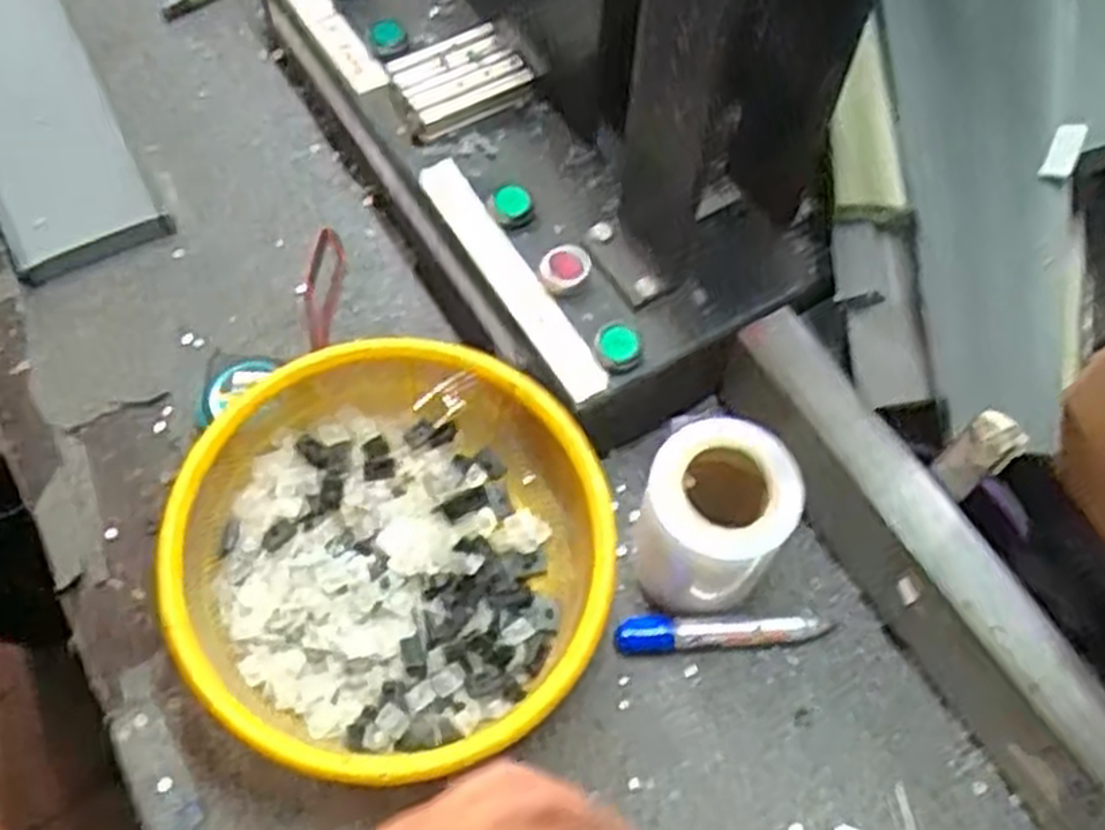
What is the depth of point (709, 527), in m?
0.528
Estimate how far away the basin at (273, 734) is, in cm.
54.9
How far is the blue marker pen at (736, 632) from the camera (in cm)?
58.6
